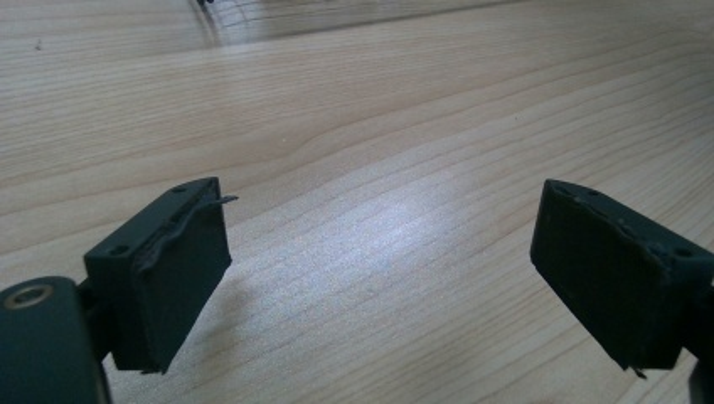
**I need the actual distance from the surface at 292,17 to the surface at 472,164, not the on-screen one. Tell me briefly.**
Estimated: 12.3cm.

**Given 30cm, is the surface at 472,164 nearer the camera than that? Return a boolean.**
true

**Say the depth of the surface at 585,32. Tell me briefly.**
25.0cm, roughly.

